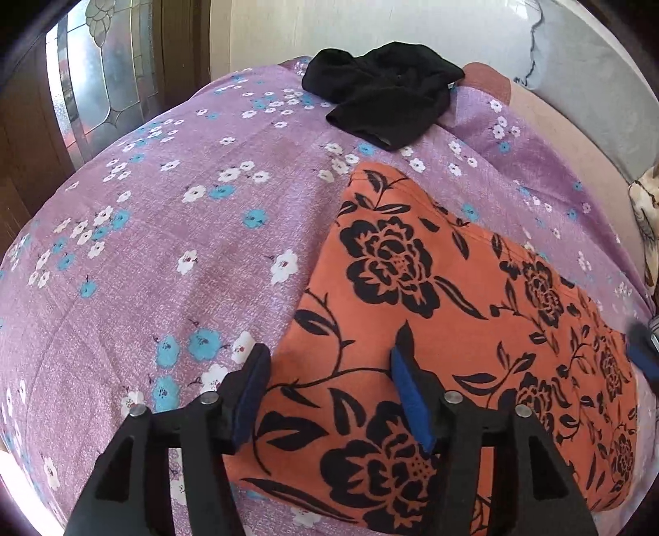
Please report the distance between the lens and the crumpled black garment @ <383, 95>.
It's about 11.6 inches away.

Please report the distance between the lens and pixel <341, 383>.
It's about 4.5 inches away.

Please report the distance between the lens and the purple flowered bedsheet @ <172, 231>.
It's about 7.1 inches away.

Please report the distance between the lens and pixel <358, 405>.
It's about 4.3 inches away.

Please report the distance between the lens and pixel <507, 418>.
It's about 2.5 inches away.

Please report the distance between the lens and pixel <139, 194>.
It's about 7.9 inches away.

